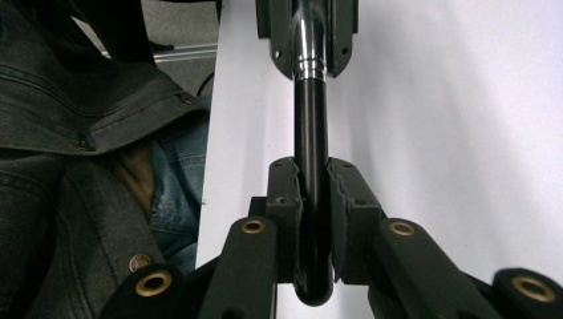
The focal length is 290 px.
the spot at pixel (x=109, y=117) camera distance: 287 mm
the spot at pixel (x=191, y=172) camera range: 314 mm
range to the spot at pixel (x=125, y=233): 241 mm
the spot at pixel (x=120, y=233) depth (from camera): 239 mm
the spot at pixel (x=555, y=108) range from camera: 197 mm
distance from camera to the spot at pixel (x=298, y=189): 83 mm
the spot at pixel (x=414, y=146) depth value: 193 mm
distance from the spot at pixel (x=125, y=233) to the spot at pixel (x=414, y=146): 237 mm
